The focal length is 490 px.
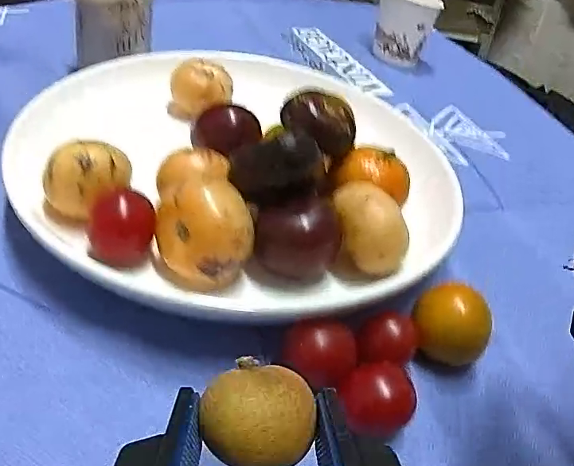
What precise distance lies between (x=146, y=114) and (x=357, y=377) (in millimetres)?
232

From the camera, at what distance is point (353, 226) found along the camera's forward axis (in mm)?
216

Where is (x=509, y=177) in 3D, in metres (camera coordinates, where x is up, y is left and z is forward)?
(0.048, -0.182, 0.372)

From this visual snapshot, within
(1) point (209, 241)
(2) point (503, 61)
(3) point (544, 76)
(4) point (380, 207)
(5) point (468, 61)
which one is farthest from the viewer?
(2) point (503, 61)

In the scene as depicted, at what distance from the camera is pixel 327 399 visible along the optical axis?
11.1 centimetres

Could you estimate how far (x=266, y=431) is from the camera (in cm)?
10.1

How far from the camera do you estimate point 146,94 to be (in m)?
0.330

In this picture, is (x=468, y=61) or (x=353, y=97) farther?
(x=468, y=61)

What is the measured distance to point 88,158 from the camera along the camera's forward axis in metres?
0.205

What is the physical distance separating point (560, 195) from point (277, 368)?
351 millimetres

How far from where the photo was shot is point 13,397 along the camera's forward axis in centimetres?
16.3

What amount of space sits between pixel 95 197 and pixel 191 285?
2.32 inches

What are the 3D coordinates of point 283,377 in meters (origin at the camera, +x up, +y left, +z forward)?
(-0.034, 0.001, 0.113)

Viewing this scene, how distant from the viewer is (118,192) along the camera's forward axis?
0.664 feet

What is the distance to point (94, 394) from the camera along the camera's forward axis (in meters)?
0.173

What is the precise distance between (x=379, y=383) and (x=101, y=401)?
10.6cm

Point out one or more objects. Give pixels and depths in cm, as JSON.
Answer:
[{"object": "tan fruit", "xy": [256, 416], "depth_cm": 10.2}]

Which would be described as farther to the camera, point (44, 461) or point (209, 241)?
point (209, 241)
